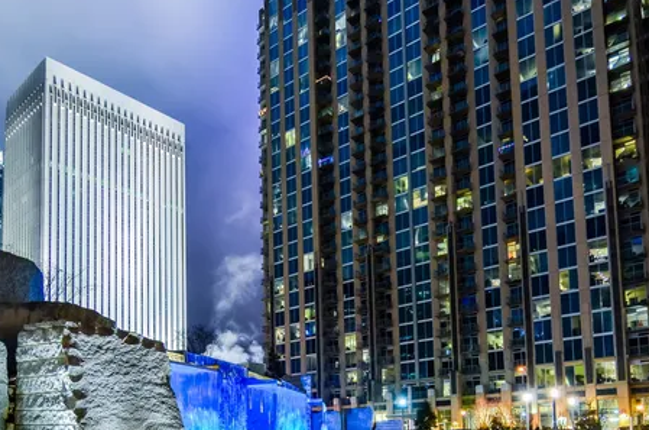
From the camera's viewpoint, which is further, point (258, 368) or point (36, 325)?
point (258, 368)

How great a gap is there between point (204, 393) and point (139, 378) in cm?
776

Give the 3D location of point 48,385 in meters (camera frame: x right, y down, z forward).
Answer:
(-5.11, 3.16, 15.80)

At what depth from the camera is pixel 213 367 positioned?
2469cm

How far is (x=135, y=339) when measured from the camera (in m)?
16.7

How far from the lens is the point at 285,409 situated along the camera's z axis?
31.5 m

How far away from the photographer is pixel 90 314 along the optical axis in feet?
57.3

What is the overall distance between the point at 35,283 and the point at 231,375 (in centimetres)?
785

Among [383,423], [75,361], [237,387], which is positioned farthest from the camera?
[383,423]

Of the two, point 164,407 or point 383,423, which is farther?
point 383,423

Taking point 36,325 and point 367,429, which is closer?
point 36,325

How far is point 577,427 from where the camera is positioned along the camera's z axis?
72.0 metres

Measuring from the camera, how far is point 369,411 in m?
37.5

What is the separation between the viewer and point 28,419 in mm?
15907

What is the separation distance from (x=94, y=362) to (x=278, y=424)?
15544mm

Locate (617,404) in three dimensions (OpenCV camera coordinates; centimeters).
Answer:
(2711, 1750, 7891)

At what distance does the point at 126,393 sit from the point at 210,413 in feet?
27.4

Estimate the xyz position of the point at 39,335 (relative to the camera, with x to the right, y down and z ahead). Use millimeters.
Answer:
(-5373, 2265, 16147)

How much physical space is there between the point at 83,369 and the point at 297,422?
1791 cm

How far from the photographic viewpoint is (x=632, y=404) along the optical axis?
78854mm

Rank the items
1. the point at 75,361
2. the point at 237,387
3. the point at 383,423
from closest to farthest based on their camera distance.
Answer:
1. the point at 75,361
2. the point at 237,387
3. the point at 383,423

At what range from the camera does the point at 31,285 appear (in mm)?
20184

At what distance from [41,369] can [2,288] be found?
3.94m
